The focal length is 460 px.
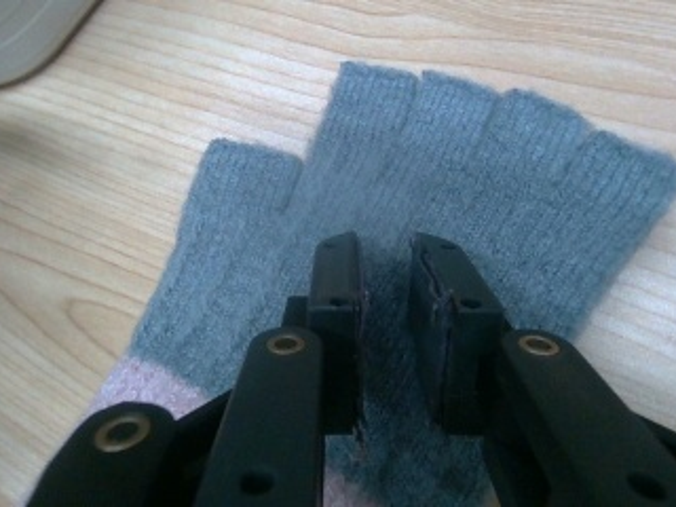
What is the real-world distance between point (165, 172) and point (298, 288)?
0.07m

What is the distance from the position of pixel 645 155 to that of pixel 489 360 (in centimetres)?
7.6

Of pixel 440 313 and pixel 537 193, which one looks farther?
pixel 537 193

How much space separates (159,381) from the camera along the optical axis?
101 mm

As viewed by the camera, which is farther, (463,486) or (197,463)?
(463,486)

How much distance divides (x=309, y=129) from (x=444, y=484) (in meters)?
0.10

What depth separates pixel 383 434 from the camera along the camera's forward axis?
0.08 m

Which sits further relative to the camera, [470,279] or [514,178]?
[514,178]

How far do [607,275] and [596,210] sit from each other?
14 millimetres

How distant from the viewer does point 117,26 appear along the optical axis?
17.2 cm

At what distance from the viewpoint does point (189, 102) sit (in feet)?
0.50

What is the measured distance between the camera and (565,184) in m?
0.10

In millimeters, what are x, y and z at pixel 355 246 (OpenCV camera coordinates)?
(4, -2, 94)

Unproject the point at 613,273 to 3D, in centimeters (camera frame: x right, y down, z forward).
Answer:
(5.9, 0.4, 9.8)

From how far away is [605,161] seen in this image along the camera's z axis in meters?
0.10

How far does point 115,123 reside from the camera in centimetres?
15.4

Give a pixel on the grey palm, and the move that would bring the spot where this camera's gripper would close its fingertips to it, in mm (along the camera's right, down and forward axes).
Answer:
[442,180], offset (14, -23, -9)

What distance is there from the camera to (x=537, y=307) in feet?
0.30
